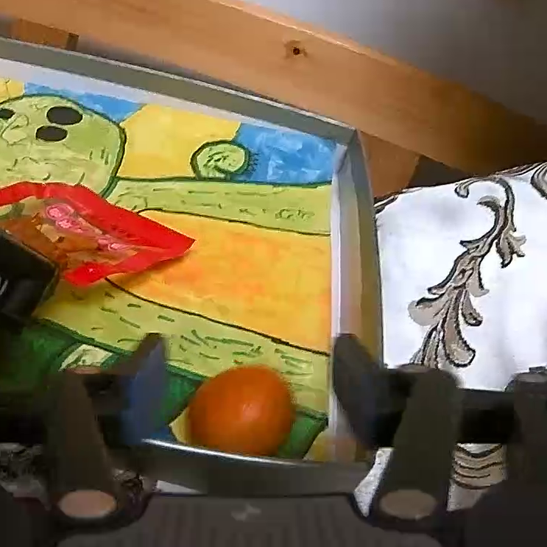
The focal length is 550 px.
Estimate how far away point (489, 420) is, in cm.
8.3
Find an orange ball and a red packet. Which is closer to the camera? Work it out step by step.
Orange ball: at (241, 411), depth ≈ 16.5 cm
Red packet: at (93, 238), depth ≈ 24.1 cm
Compare the depths: 16.5 < 24.1
Answer: orange ball
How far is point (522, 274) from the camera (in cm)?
22.8
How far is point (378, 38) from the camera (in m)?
0.404
